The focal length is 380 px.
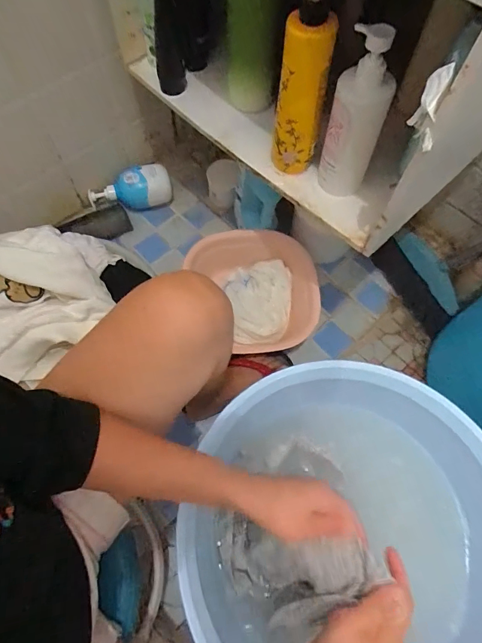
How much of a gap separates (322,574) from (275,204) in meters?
0.63

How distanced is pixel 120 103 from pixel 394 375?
2.606 ft

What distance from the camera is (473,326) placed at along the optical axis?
0.75 metres

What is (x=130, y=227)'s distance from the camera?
36.57 inches

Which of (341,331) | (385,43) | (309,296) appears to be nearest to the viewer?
(385,43)

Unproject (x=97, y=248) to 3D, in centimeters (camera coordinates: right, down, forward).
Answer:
(-27.6, -14.0, 72.4)

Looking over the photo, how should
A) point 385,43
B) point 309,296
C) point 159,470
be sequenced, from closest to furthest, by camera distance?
1. point 159,470
2. point 385,43
3. point 309,296

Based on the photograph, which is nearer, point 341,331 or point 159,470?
point 159,470

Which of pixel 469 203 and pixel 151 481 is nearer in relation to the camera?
pixel 151 481

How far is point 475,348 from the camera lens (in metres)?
0.74

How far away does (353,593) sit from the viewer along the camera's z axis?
368 millimetres

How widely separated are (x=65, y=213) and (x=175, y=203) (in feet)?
0.92

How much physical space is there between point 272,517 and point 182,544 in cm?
13.6

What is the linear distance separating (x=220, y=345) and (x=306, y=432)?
0.24m

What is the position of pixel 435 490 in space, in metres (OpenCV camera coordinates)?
(0.262, 0.227, 0.526)

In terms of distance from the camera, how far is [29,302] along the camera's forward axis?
582 millimetres

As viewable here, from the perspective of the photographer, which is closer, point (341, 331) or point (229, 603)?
point (229, 603)

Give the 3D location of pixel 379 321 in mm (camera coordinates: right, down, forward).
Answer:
(318, -1, 895)

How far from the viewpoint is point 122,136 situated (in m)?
0.92

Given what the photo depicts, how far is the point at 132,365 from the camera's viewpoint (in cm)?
36.1

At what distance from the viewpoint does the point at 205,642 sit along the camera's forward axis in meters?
0.39

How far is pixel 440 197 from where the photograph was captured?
3.048 feet
